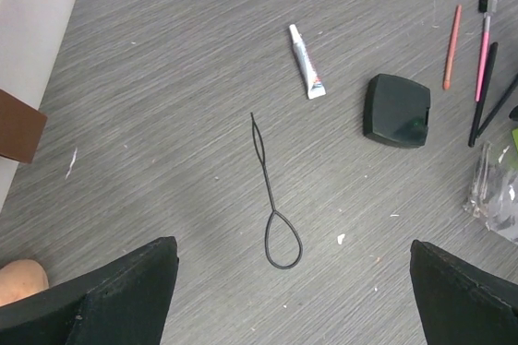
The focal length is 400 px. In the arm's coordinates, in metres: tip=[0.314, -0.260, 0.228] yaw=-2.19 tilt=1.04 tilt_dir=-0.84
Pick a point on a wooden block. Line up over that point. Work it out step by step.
Wooden block: at (6, 125)
Going straight down, the gripper lands at: (213, 248)
Gap right in the picture ≈ -0.098 m
Gap up in the picture ≈ 0.039 m
Picture right, in the arm's axes = (cos(yaw), sin(yaw)) = (cos(-2.19), sin(-2.19)) = (-0.580, -0.814)
Picture up, in the arm's axes = (-sin(yaw), cos(yaw)) = (0.814, -0.580)
Move = gap right × picture right + gap up × picture up = -0.098 × (-0.580, -0.814) + 0.039 × (0.814, -0.580) = (0.089, 0.057) m
Target = tip + move = (0.314, -0.260) + (0.089, 0.057) = (0.403, -0.203) m
Distance to move = √(0.089² + 0.057²) = 0.106 m
Lined up before moving (within 0.02 m)? 0.106 ≥ 0.02, so no
